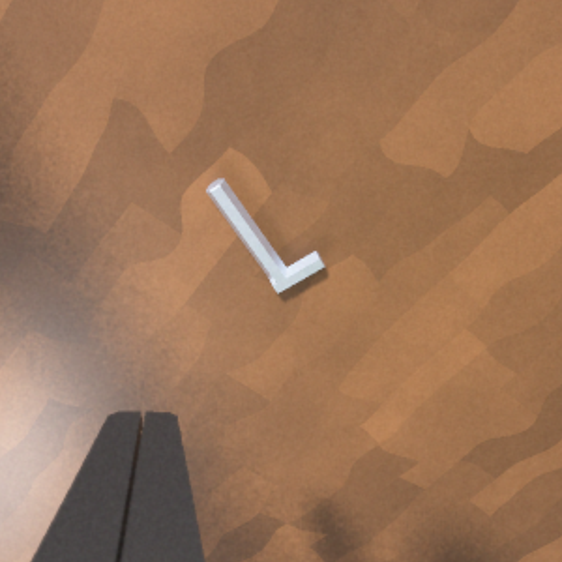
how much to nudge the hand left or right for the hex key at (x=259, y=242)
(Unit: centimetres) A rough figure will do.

right 3 cm

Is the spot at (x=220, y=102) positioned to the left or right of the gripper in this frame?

right

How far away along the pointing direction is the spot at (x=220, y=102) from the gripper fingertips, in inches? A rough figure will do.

5 in

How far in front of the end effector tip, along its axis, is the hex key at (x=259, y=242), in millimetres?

129 mm

